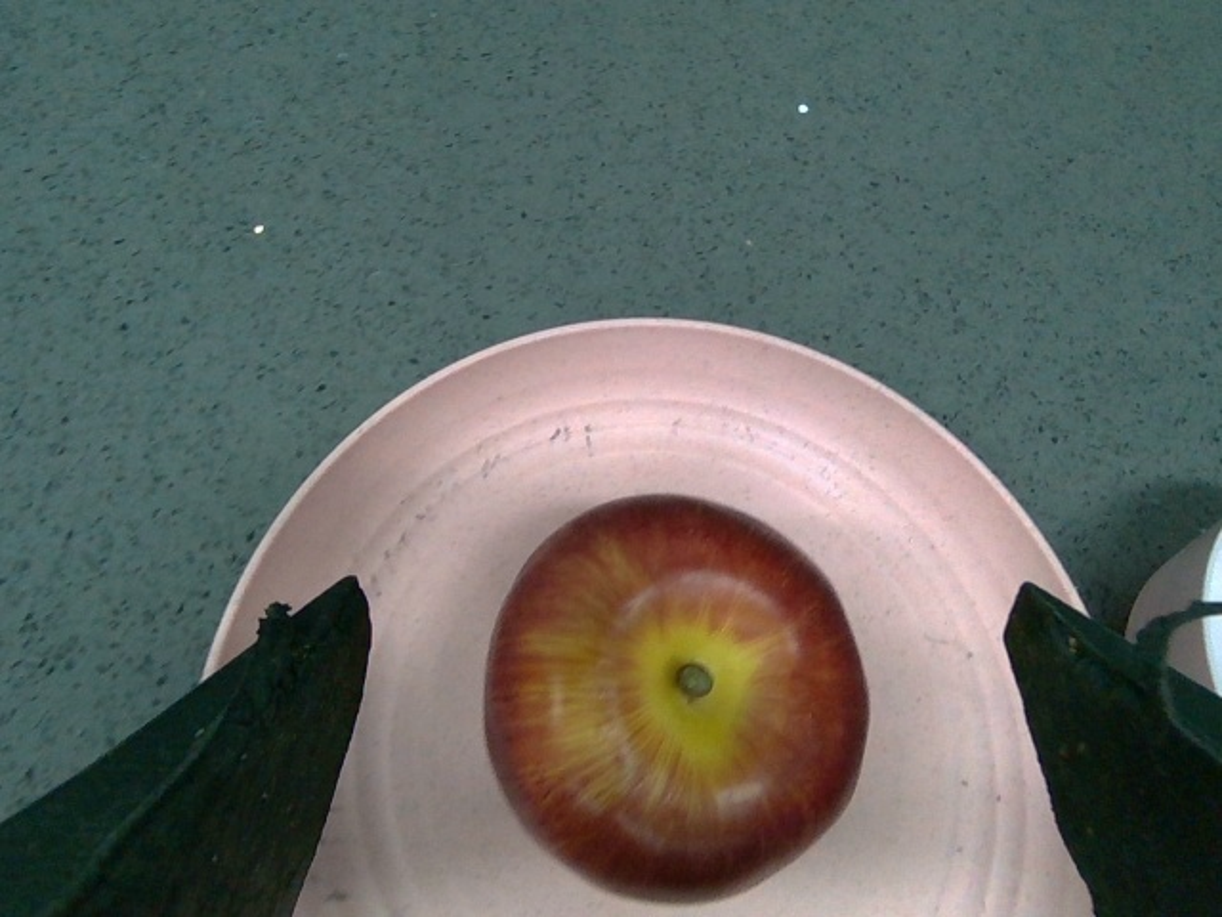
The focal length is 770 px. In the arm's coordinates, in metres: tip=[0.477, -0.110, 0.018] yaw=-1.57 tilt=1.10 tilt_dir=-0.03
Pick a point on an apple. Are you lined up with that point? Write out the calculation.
Apple: at (678, 698)
Spot straight below the gripper: (649, 689)
Offset right in the image ≈ 0.005 m
Offset up in the image ≈ -0.001 m
Image right, in the arm's axes = (cos(yaw), sin(yaw)) = (cos(-1.57), sin(-1.57)) = (0.001, -1.000)
Image up, in the arm's axes = (-sin(yaw), cos(yaw)) = (1.000, 0.001)
Move = offset right * image right + offset up * image up = 0.005 * (0.001, -1.000) + (-0.001) * (1.000, 0.001) = (-0.001, -0.005) m
New position = tip + move = (0.477, -0.110) + (-0.001, -0.005) = (0.476, -0.115) m
Length of the move = sqrt((-0.001)^2 + (-0.005)^2) = 0.005 m
Lined up (within 0.02 m)? 0.005 < 0.02, so yes
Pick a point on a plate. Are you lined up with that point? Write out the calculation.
Plate: at (575, 440)
Spot straight below the gripper: (649, 689)
Offset right in the image ≈ -0.013 m
Offset up in the image ≈ 0.089 m
Image right, in the arm's axes = (cos(yaw), sin(yaw)) = (cos(-1.57), sin(-1.57)) = (0.001, -1.000)
Image up, in the arm's axes = (-sin(yaw), cos(yaw)) = (1.000, 0.001)
Move = offset right * image right + offset up * image up = -0.013 * (0.001, -1.000) + 0.089 * (1.000, 0.001) = (0.089, 0.013) m
New position = tip + move = (0.477, -0.110) + (0.089, 0.013) = (0.566, -0.097) m
Length of the move = sqrt(0.089^2 + 0.013^2) = 0.090 m
Lined up (within 0.02 m)? 0.090 >= 0.02, so no
